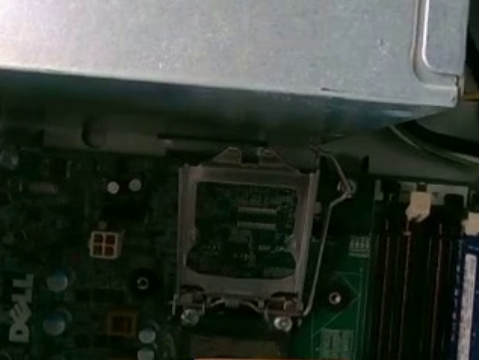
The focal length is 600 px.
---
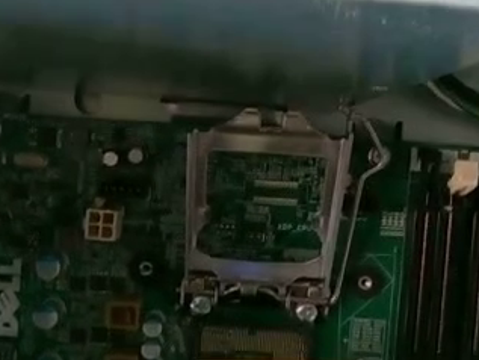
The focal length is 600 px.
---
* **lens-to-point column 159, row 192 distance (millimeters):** 203
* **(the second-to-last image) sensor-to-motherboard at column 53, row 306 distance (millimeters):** 231
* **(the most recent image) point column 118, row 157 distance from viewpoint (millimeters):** 202
